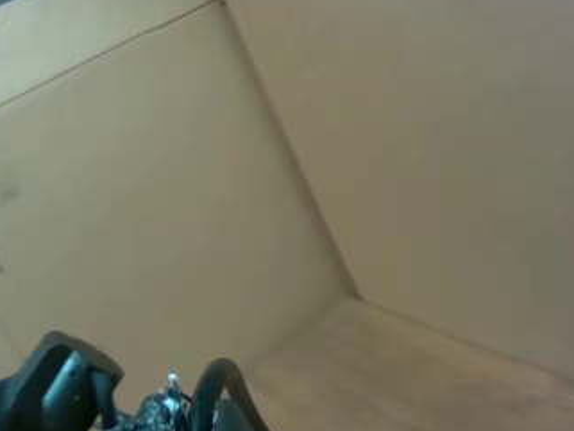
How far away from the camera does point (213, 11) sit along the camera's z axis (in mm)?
1070

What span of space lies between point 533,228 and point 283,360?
58.0 cm

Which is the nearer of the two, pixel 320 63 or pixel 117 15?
pixel 320 63

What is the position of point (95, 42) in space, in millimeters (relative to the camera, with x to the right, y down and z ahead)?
(-334, -303, 973)

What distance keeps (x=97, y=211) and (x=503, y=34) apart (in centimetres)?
69.3

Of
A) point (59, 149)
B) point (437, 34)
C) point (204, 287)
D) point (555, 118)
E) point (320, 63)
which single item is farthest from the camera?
point (204, 287)

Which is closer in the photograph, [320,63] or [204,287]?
[320,63]

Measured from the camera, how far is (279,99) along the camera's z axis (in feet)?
3.477

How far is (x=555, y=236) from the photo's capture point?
2.286ft

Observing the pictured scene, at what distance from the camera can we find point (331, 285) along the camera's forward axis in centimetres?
123.7

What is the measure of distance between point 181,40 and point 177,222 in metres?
0.336

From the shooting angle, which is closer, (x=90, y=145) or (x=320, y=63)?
(x=320, y=63)

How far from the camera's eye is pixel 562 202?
2.169 feet

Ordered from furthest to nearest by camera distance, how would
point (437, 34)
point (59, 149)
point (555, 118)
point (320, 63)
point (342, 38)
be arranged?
1. point (59, 149)
2. point (320, 63)
3. point (342, 38)
4. point (437, 34)
5. point (555, 118)

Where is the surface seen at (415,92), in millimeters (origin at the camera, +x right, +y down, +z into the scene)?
(158, -155, 754)

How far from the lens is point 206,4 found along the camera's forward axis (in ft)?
3.489

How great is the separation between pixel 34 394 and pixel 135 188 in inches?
25.29

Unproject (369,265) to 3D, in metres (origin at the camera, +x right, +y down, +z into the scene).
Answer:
(0.147, 0.093, 1.109)

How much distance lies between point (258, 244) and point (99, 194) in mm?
328

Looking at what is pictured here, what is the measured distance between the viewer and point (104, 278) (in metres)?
1.009

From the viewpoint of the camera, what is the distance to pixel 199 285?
110.0 centimetres

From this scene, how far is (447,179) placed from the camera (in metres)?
0.794

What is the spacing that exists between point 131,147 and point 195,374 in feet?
1.489
